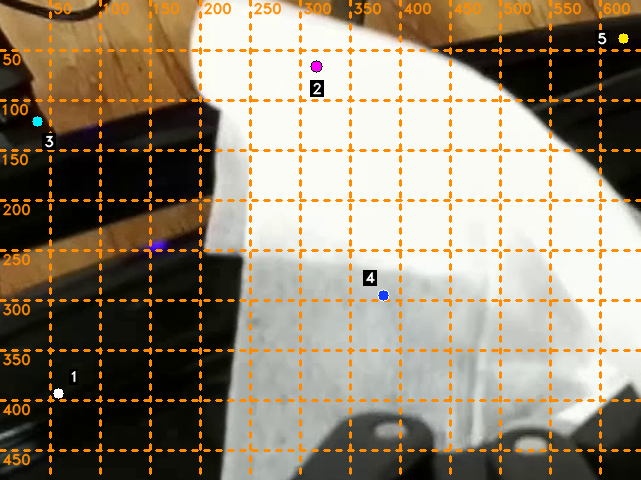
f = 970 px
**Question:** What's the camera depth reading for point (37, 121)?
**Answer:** ~0.421 metres.

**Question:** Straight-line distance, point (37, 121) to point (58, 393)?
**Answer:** ~0.265 metres.

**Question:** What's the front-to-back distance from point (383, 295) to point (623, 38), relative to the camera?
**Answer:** ~0.129 metres.

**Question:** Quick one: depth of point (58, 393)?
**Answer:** ~0.175 metres.

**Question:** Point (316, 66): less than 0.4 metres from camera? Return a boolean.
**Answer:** True

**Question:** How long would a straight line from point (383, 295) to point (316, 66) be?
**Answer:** ~0.041 metres.

